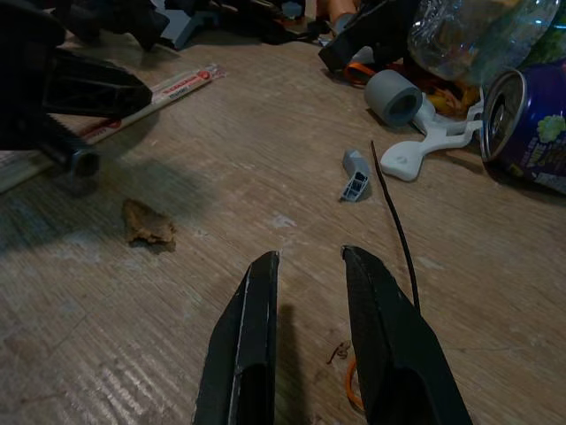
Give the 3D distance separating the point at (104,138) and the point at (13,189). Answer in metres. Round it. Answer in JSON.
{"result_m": 0.05}
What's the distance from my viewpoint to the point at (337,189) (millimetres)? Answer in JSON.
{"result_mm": 180}
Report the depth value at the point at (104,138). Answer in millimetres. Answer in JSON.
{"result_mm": 196}
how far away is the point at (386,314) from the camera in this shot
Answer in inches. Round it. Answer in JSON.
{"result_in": 3}
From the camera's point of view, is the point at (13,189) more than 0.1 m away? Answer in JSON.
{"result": true}
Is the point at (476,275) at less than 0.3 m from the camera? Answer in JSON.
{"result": true}
